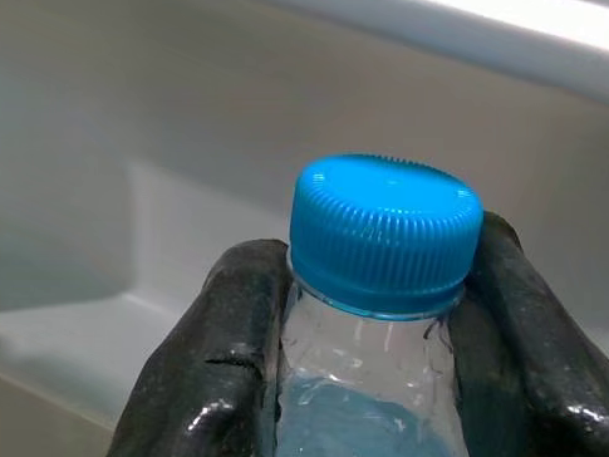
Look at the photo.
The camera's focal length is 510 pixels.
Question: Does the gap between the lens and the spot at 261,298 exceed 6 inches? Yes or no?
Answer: no

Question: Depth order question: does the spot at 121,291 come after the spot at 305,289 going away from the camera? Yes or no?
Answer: yes

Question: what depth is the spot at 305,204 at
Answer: The depth is 2.9 inches.

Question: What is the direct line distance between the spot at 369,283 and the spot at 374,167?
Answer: Around 0.8 inches, point to point.

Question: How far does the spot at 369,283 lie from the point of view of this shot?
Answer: The camera is 2.7 inches from the spot at 369,283.

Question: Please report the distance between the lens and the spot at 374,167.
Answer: Close to 3.2 inches.

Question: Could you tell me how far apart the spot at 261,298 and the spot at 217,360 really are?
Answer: 0.5 inches

